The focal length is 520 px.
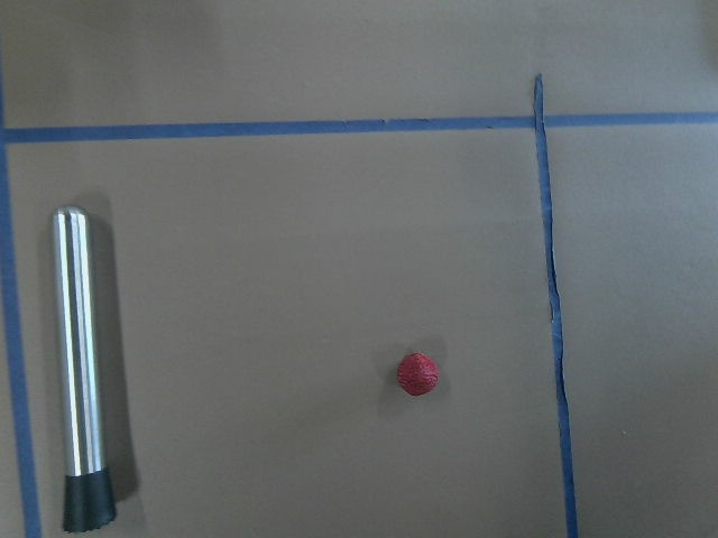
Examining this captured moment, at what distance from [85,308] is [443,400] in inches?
10.51

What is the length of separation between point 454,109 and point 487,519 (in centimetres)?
33.1

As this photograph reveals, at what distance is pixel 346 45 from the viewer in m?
0.396

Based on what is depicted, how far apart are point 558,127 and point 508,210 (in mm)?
85

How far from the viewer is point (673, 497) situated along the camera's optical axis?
0.464m

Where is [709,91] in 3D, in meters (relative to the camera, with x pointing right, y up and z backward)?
(0.323, 0.167, -0.478)

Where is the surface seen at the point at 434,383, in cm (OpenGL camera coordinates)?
(5.5, -8.3, -38.5)

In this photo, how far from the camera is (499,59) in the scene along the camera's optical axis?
0.426 metres

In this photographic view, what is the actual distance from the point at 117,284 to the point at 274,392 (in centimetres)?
13.3

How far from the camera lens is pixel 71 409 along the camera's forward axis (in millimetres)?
335

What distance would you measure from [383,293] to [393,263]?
0.024 m

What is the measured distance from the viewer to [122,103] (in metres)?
0.358

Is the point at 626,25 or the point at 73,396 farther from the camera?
the point at 626,25

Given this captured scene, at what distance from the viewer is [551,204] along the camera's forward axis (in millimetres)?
436

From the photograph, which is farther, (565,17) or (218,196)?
(565,17)

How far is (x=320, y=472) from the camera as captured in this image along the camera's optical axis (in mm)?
389

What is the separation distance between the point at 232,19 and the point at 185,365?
25.0cm

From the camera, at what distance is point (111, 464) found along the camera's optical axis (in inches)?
13.97

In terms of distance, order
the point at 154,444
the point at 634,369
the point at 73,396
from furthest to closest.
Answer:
the point at 634,369 > the point at 154,444 > the point at 73,396

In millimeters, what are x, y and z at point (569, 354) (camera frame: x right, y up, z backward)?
(177, -70, -440)

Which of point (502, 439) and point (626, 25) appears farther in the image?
point (626, 25)

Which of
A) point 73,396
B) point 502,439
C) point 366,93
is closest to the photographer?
point 73,396

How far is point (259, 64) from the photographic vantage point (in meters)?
0.380
